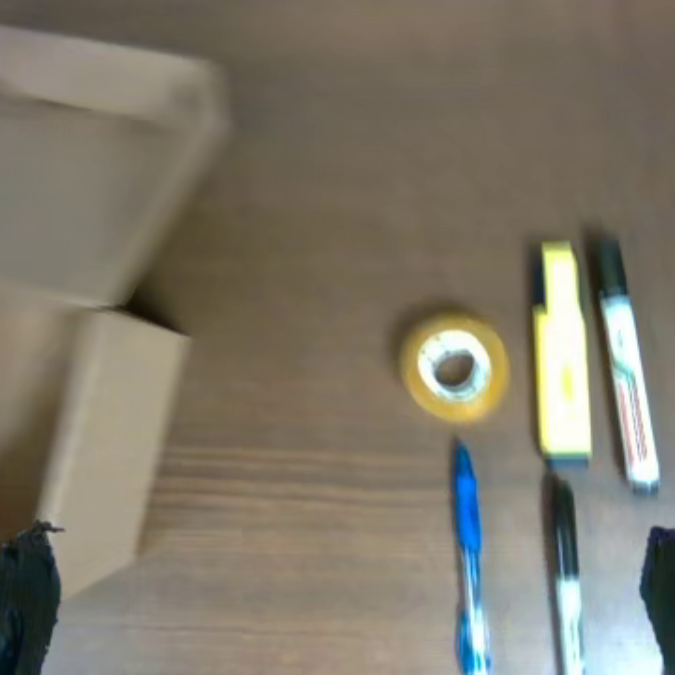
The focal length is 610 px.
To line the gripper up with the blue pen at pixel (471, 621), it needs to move 6.1 cm right.
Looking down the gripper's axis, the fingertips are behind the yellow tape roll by 22.7 cm.
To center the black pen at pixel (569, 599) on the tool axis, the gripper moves 11.1 cm right and 18.7 cm down.
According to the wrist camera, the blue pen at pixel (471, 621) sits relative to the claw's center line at 20.4 cm down.
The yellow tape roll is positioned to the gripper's right.
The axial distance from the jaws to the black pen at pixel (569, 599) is 16.1 cm.
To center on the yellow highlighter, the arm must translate right.
